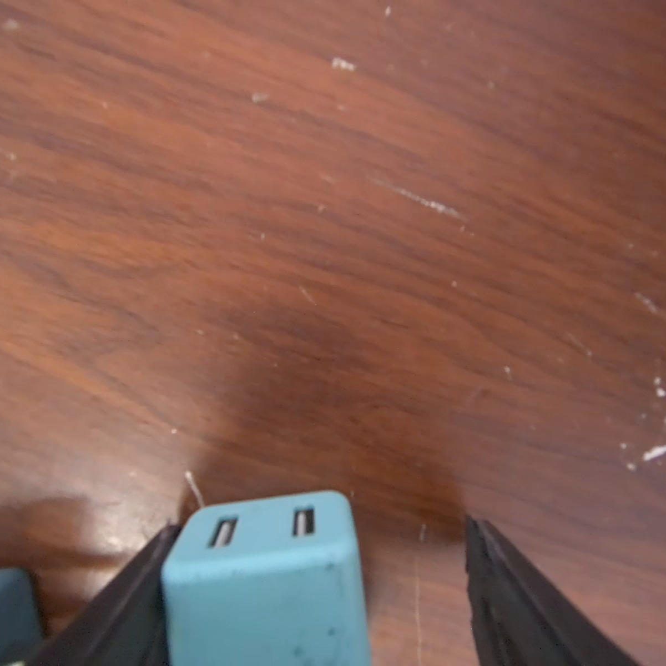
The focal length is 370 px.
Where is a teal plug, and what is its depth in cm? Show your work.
Pixel: (261, 581)
Endpoints: (164, 596), (361, 577)
Apparent size = sqrt((361 - 164)**2 + (596 - 577)**2) = 198 px
Actual size ~ 3.7 cm
Depth = focal length * actual size / apparent size = 370 * 3.7 / 198 = 6.9 cm
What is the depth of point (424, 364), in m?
0.09
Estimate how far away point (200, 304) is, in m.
0.09
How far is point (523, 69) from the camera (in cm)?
8.4
